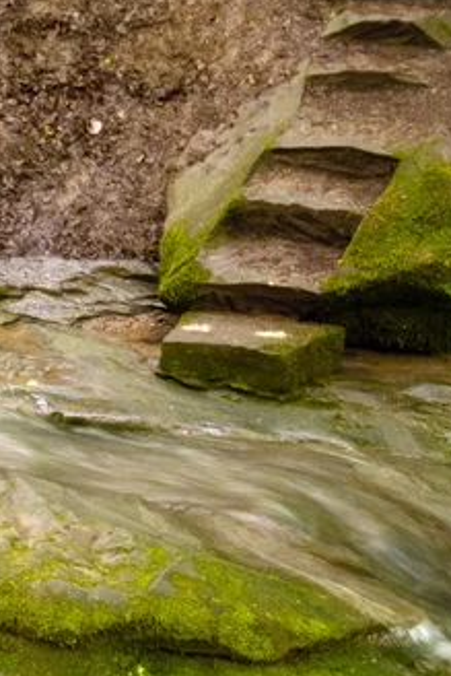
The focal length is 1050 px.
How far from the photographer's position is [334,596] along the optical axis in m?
4.60

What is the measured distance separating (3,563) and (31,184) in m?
6.03

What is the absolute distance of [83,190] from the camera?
9678 millimetres

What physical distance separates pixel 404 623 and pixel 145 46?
7.21 meters

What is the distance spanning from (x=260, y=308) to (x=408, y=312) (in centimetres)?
110

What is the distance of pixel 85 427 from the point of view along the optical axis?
661cm

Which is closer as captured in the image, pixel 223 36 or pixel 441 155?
pixel 441 155

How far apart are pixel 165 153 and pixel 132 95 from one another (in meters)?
0.76

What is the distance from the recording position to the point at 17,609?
4068mm

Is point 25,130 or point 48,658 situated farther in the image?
point 25,130

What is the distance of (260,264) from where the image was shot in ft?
26.7

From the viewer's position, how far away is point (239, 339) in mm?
7472

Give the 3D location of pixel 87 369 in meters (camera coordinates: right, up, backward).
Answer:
(-1.00, -0.23, -7.52)

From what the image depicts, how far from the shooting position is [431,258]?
7.67 meters

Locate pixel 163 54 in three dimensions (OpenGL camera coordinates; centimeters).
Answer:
(-61, 274, -1033)

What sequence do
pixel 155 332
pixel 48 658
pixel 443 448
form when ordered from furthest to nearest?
pixel 155 332, pixel 443 448, pixel 48 658

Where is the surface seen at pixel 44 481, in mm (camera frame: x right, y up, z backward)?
(-861, -679, -4901)

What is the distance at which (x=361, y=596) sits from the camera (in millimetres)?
4737

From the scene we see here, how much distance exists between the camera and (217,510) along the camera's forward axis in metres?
5.19

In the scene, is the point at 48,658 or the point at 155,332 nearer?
the point at 48,658

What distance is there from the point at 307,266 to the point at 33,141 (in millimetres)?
3268

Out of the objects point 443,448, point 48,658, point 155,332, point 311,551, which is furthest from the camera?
point 155,332

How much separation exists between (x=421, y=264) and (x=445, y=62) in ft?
8.48
